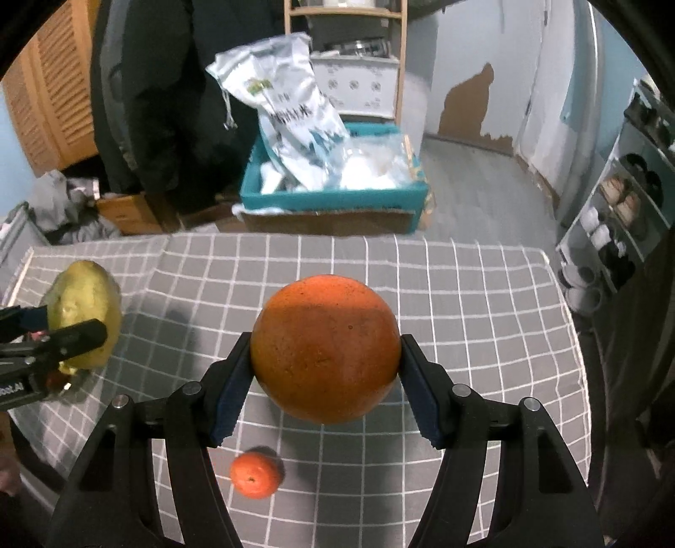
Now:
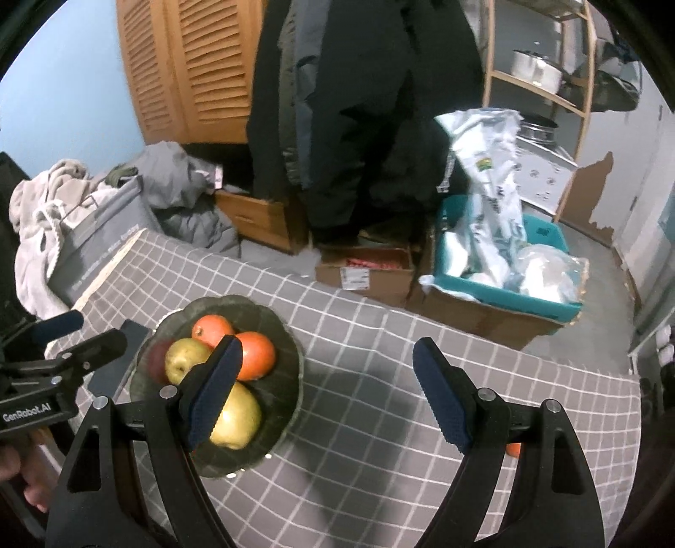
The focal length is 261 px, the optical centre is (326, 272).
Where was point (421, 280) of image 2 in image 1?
[233, 211]
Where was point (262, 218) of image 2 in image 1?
[133, 212]
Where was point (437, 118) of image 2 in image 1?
[206, 69]
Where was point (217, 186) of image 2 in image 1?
[96, 196]
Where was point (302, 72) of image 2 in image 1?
[115, 79]
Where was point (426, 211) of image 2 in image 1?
[238, 153]
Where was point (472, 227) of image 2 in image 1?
[275, 149]
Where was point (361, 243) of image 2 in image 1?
[215, 205]
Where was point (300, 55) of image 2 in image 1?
[110, 66]
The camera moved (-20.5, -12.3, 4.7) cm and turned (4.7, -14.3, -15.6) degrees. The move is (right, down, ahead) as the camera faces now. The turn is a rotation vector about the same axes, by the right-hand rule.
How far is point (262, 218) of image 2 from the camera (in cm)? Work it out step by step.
In image 1: (133, 212)
Lens distortion: too large to triangulate
Depth by eye ≈ 86.0 cm
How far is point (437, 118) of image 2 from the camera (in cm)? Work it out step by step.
In image 1: (206, 69)
Lens distortion: too large to triangulate
Depth by eye ≈ 34.2 cm
